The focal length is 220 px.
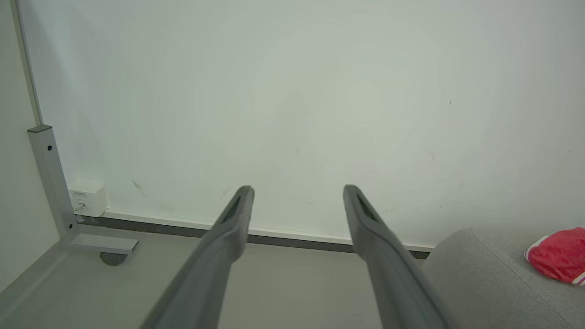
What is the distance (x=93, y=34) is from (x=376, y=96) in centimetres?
73.6

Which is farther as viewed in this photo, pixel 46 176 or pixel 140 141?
pixel 140 141

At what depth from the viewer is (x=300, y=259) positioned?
2.609 feet

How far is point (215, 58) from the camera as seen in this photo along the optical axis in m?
0.55

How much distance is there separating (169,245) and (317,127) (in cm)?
61.3

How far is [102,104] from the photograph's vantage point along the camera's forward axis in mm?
575

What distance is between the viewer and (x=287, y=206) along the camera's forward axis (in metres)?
0.76

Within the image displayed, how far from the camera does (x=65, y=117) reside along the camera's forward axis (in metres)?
0.58

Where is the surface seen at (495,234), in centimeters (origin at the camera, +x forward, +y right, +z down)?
(52.3, 49.6, 14.6)

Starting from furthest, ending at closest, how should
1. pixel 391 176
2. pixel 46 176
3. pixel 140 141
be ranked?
pixel 391 176, pixel 140 141, pixel 46 176

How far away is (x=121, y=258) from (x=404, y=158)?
90.0cm

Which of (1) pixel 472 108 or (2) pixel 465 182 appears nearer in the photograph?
(1) pixel 472 108

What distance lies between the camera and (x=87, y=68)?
1.761ft

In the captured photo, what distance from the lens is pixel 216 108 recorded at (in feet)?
1.97

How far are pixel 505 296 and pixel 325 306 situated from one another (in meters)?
0.43

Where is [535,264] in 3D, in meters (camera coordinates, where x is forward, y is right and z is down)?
(0.412, 0.483, 0.179)

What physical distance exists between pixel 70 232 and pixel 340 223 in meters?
0.81

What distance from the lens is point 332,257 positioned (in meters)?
0.83

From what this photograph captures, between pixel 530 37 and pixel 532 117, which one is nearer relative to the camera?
pixel 530 37

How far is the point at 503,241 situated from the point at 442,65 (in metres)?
0.47

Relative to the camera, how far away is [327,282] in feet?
2.37

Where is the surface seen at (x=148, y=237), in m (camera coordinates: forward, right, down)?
(0.734, -0.483, 0.211)

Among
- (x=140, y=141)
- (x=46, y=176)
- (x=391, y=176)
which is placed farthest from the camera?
(x=391, y=176)
